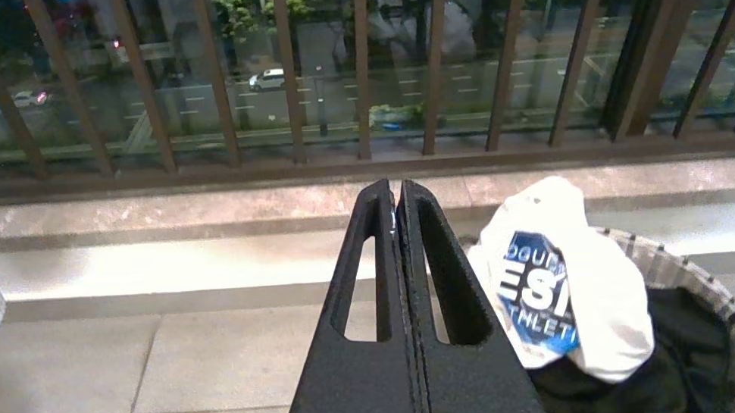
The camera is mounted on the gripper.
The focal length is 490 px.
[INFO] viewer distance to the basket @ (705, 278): 0.721m
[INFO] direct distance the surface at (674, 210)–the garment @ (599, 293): 0.577m
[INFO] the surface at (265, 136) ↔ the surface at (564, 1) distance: 0.590m
